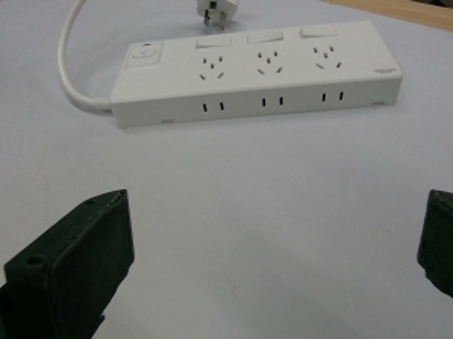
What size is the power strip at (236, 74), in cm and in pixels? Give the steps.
True size ≈ 20.8 cm
Opposite edges: (116, 85), (393, 61)
Size in pixels = sqrt((393 - 116)^2 + (85 - 61)^2) = 278 px
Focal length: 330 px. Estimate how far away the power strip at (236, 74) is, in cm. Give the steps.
Distance = focal length * true size / size in pixels = 330 * 20.8 / 278 = 24.7 cm
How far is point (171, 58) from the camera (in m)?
0.27
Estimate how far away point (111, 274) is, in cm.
8.1
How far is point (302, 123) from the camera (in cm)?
24.2
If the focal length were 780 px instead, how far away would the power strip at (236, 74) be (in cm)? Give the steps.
Distance = focal length * true size / size in pixels = 780 * 20.8 / 278 = 58.4 cm
